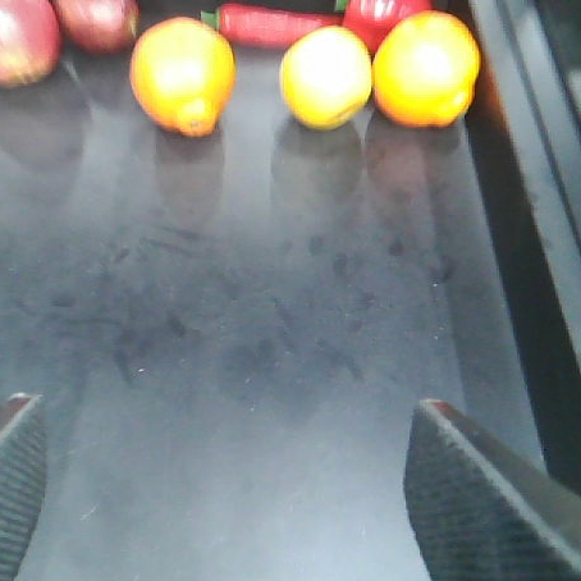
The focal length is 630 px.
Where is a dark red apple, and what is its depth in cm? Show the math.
Pixel: (100, 26)
Endpoints: (63, 26), (137, 26)
Size in pixels = 137 - 63 = 74 px
Real size ≈ 7.4 cm
Distance = focal length · real size / size in pixels = 630 · 7.4 / 74 = 63.0 cm
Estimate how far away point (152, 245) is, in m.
0.54
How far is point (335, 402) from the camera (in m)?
0.45
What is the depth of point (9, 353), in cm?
47.5
